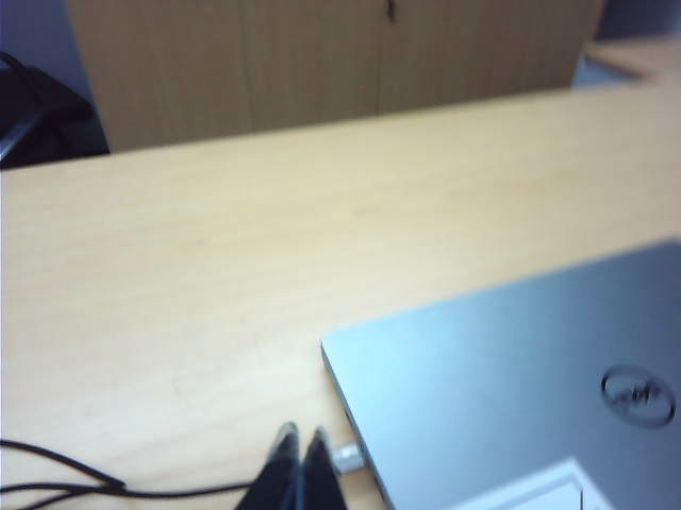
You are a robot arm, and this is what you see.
> Is the silver Dell laptop less than 10 cm from where the fingers end?
No.
